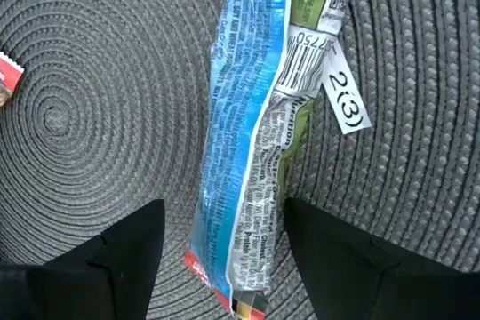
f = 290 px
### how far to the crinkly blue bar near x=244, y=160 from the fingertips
Approx. 2.8 cm.

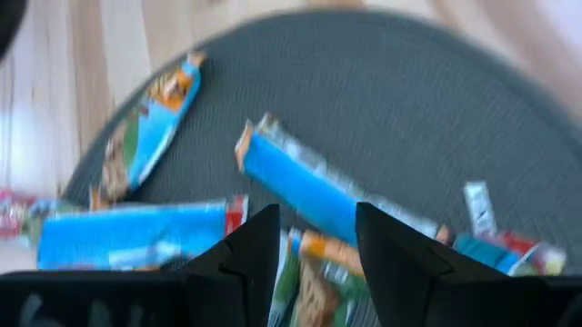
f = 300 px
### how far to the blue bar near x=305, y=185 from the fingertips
Approx. 6.5 cm.

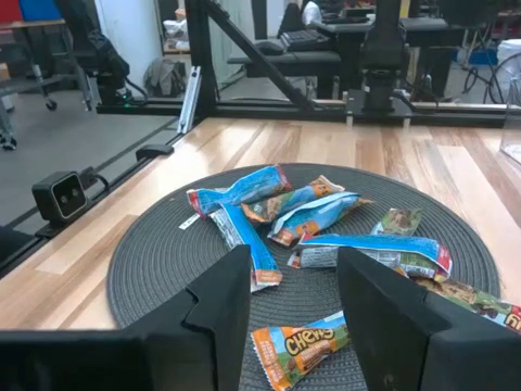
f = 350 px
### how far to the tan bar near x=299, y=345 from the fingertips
Approx. 15.3 cm.

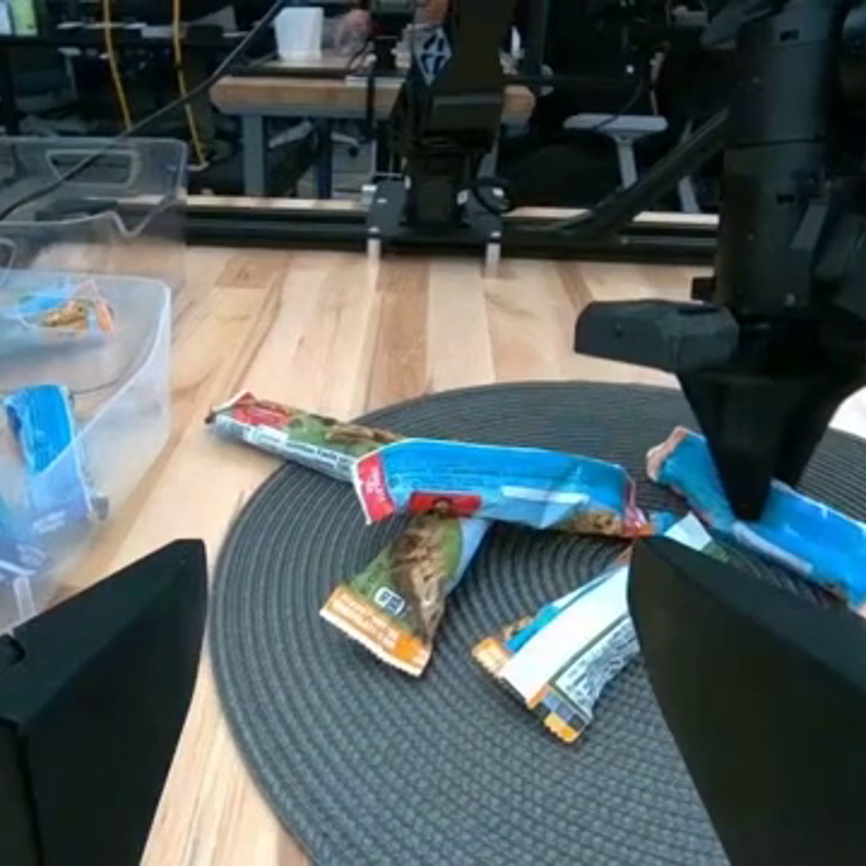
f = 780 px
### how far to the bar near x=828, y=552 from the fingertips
Approx. 28.5 cm.

